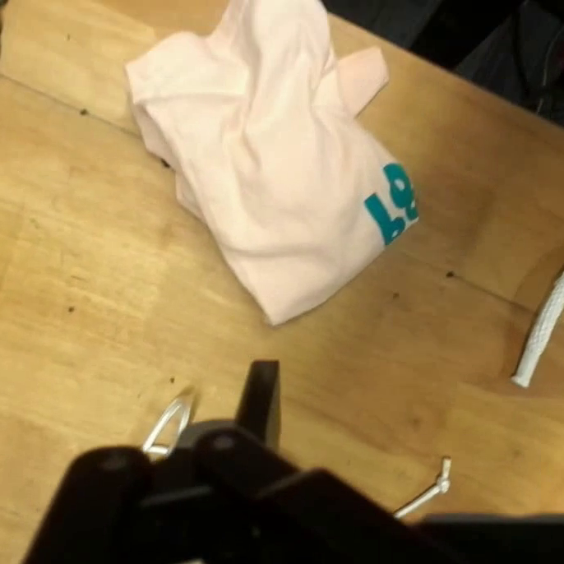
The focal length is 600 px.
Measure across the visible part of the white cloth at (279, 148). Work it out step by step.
Real span ≈ 17.3 cm
Edges: (185, 206), (380, 88)
Span in pixels = √((380 - 185)² + (206 - 88)²) = 228 px
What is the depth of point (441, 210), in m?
0.479
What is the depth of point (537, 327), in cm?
48.6
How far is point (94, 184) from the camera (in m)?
0.452
